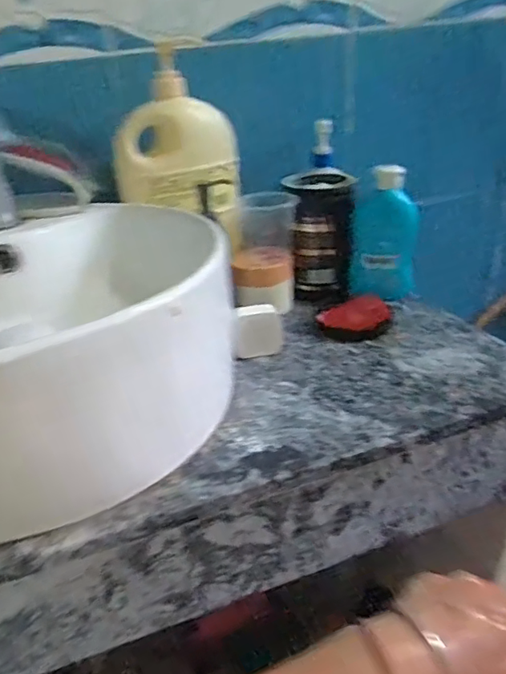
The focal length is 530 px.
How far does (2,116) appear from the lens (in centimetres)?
60.9

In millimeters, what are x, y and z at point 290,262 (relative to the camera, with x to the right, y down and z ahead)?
(46, -91, 667)

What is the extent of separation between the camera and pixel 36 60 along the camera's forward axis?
0.61 m

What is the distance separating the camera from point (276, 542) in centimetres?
43.5

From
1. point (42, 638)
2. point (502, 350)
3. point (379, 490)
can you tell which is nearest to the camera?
point (42, 638)

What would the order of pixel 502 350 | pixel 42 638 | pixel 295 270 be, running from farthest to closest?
1. pixel 295 270
2. pixel 502 350
3. pixel 42 638

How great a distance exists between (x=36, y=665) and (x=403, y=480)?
0.34 meters

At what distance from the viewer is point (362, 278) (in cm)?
68.7

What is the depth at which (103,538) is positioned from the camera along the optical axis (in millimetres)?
361

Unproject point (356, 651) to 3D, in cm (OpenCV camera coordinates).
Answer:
(6.2, 18.7, 30.6)

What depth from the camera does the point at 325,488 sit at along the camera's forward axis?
43.3cm

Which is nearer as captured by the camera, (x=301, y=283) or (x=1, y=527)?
(x=1, y=527)

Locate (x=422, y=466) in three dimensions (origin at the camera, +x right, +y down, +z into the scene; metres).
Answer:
(0.148, 0.115, 0.466)

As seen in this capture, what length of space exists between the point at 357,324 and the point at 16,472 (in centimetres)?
38.8

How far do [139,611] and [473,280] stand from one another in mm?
993

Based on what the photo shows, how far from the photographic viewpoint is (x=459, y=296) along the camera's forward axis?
1.21 metres

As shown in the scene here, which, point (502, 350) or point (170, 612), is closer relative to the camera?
point (170, 612)

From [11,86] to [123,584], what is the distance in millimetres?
551

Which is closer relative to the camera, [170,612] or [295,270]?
[170,612]

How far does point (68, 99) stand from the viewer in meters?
0.65

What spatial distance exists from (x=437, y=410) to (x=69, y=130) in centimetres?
54.4

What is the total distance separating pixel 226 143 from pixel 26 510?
0.48 metres

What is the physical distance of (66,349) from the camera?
412 mm
